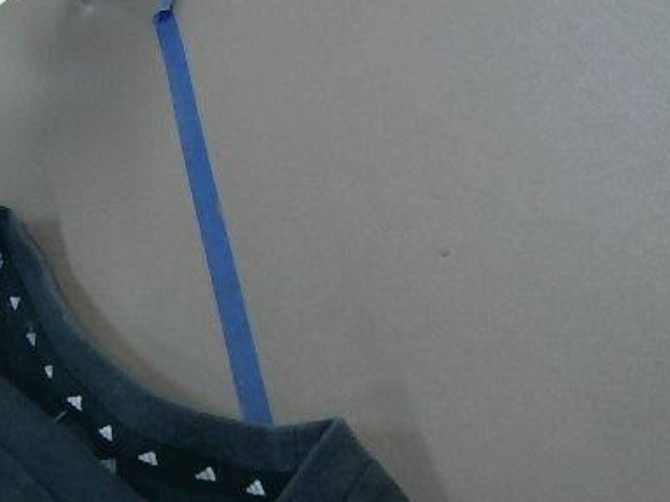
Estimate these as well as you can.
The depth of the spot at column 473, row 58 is 0.280 m.
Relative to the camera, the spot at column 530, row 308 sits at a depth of 0.234 m.
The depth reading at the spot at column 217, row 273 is 0.284 m.
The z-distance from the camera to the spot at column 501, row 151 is 0.261 m.
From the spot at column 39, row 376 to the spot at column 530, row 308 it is 0.174 m.
